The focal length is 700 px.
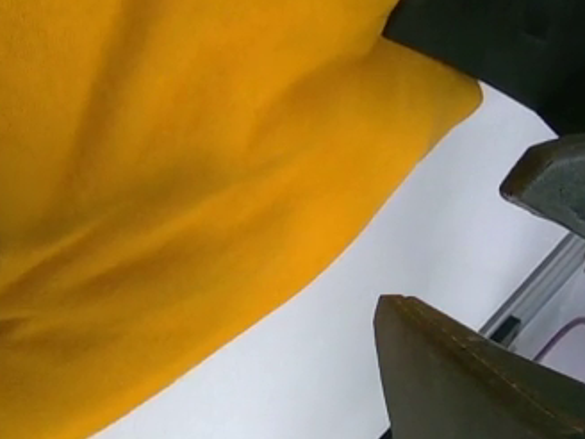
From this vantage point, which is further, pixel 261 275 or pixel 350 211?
pixel 350 211

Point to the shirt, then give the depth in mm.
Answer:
[79, 57], 132 mm

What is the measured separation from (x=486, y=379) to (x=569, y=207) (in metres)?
0.082

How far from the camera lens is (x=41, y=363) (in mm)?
155

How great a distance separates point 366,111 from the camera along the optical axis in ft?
0.735

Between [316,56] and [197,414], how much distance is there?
13.9 centimetres

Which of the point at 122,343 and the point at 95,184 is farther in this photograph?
the point at 122,343

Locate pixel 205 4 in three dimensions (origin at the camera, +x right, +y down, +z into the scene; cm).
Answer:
(-1.9, -4.7, 15.1)

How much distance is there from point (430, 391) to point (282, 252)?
0.093 meters

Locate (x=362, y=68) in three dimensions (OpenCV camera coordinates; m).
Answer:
(0.021, -0.047, 0.222)

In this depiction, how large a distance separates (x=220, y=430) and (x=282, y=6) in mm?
176

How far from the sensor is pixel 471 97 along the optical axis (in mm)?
287

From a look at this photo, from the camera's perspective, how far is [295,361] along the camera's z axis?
12.04 inches

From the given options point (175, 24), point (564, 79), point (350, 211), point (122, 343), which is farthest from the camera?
point (564, 79)

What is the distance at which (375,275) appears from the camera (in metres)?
0.335

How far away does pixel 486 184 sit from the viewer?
40.6 cm

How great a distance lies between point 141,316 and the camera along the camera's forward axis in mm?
172

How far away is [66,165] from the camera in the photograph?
5.51 inches
